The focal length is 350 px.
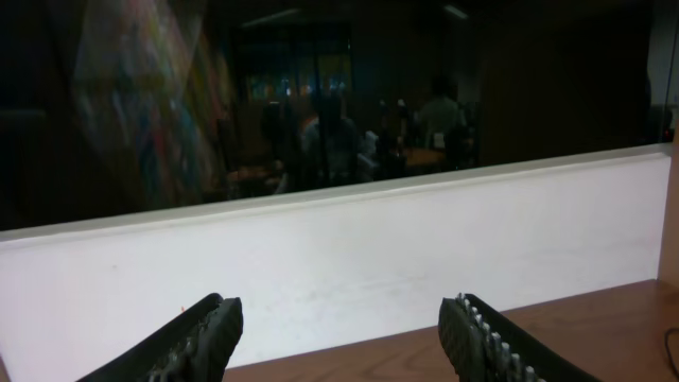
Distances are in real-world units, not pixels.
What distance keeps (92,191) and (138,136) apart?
5.87 inches

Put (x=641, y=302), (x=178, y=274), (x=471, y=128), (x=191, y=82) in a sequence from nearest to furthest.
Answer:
(x=191, y=82) < (x=178, y=274) < (x=471, y=128) < (x=641, y=302)

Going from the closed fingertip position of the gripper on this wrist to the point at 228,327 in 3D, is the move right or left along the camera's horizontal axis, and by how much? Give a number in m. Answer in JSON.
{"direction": "left", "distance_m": 0.031}

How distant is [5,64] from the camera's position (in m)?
0.62

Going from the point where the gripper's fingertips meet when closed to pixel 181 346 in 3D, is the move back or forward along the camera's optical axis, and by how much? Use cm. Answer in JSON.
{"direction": "back", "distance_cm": 2.6}

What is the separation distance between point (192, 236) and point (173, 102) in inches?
10.81

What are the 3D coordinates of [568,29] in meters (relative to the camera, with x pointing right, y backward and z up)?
(0.533, -0.806, 0.384)

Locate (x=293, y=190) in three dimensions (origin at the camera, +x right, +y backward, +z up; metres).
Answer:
(-0.110, -0.773, 0.003)

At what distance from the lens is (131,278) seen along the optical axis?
2.345ft

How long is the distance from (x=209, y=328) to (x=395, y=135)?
2.425 ft

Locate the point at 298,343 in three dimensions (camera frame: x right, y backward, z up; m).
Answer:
(-0.103, -0.809, -0.357)

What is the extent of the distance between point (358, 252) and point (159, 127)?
0.49m

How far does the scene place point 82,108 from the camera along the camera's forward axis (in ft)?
2.16

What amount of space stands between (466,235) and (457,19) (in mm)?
491

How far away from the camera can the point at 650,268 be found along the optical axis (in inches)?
38.68

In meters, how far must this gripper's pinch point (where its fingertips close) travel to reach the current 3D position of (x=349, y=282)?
0.73

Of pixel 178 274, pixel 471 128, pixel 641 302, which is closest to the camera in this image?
pixel 178 274

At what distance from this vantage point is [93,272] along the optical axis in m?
0.70

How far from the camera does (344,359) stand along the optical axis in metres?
0.79

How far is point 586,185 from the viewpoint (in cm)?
86.6

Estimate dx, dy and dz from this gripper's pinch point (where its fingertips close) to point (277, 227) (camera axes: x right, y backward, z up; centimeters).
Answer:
(-13.9, -65.0, -4.3)

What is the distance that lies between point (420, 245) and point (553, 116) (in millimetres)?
464

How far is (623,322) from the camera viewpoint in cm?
82.8

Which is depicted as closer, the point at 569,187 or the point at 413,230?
the point at 413,230

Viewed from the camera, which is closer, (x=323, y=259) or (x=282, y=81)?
(x=282, y=81)

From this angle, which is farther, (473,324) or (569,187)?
(569,187)

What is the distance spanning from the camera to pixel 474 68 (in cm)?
78.6
